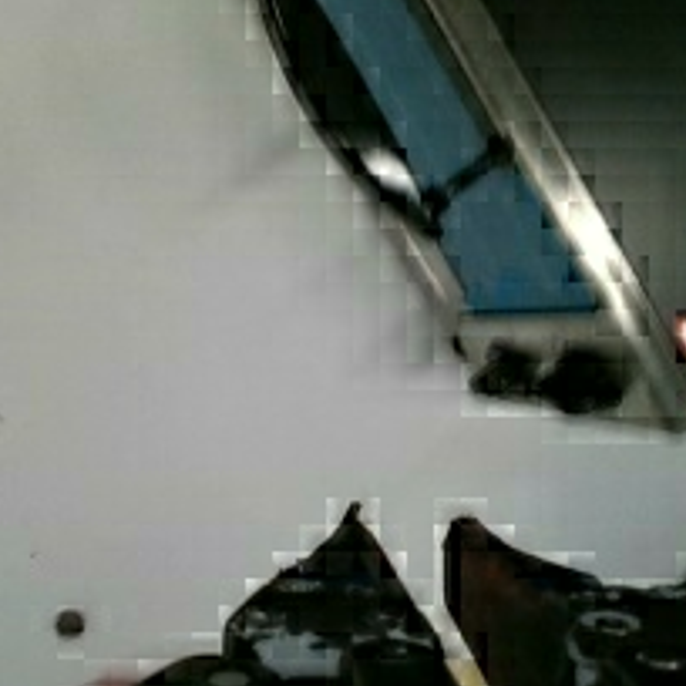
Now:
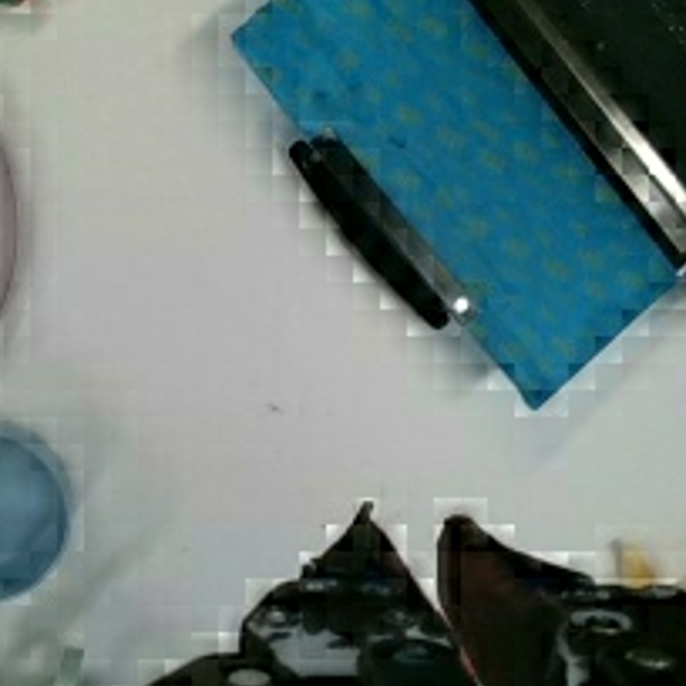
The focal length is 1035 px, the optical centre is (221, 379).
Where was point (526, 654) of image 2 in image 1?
on the gripper
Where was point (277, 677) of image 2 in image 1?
on the gripper
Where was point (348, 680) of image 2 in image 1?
on the gripper
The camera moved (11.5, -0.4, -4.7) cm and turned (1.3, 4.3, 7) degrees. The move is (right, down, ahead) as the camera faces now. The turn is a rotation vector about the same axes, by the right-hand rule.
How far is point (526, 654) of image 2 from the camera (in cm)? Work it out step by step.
In image 1: it moves with the camera, so can't triangulate
Depth by eye ≈ 14.6 cm
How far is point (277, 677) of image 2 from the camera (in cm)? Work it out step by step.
In image 1: it moves with the camera, so can't triangulate
Depth by eye ≈ 10.8 cm
